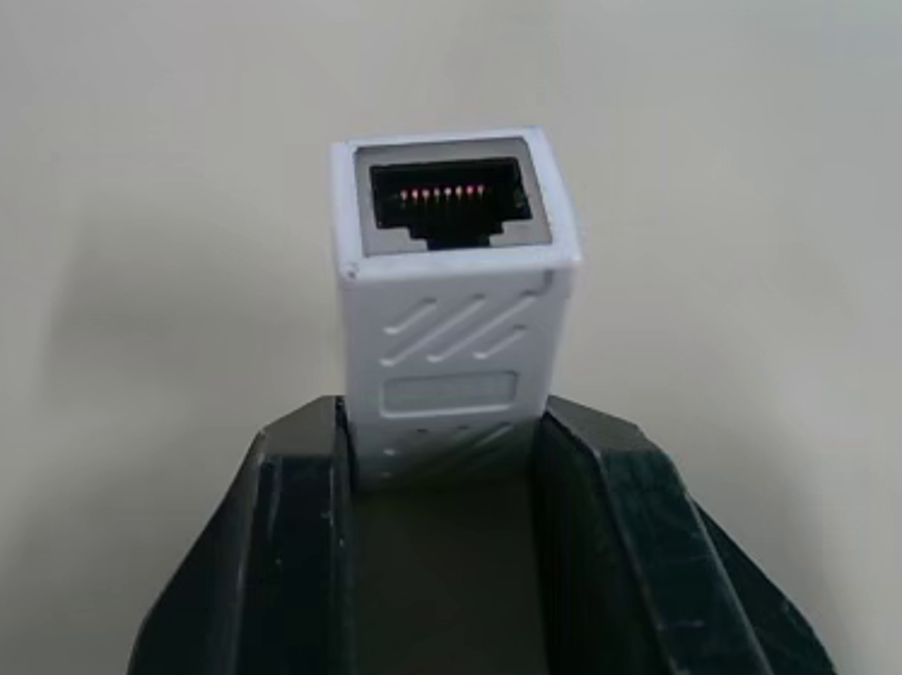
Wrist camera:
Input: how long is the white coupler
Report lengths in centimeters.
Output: 3.0 centimetres
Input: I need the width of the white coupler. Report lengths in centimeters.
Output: 1.9 centimetres
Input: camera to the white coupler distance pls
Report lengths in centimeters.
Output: 8.2 centimetres
